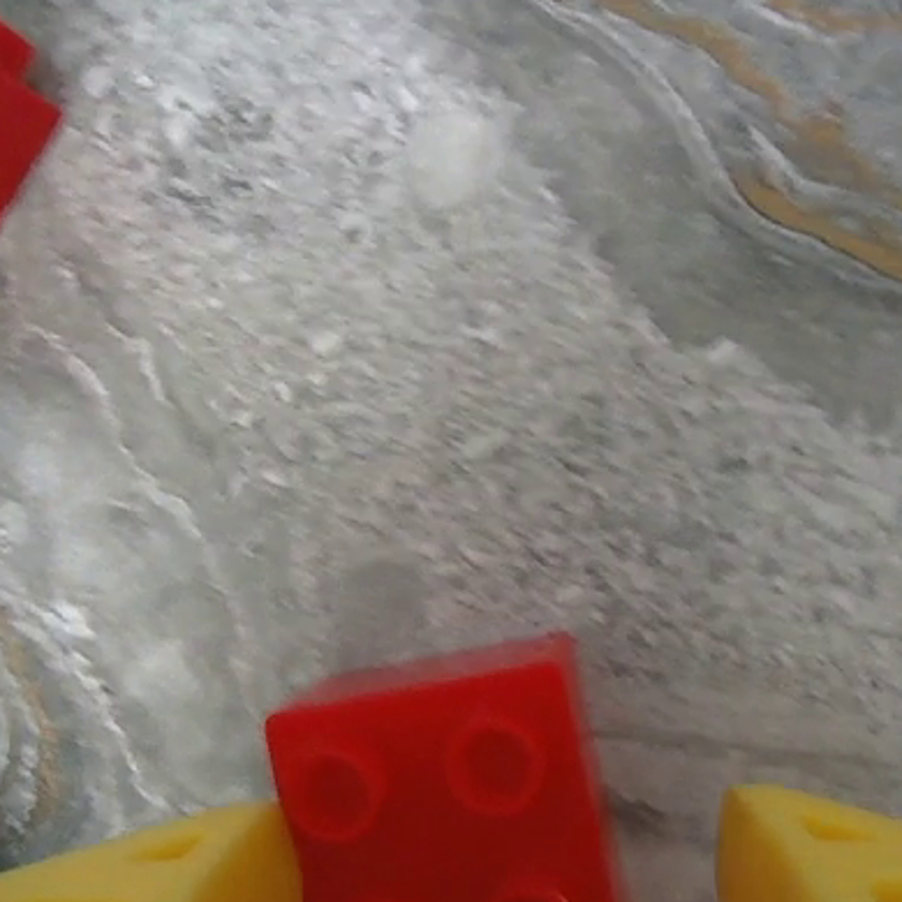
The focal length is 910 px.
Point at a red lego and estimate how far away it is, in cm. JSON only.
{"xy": [438, 794], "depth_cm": 8.6}
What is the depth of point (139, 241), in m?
0.11
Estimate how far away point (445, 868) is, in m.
0.09
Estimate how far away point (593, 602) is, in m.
0.11
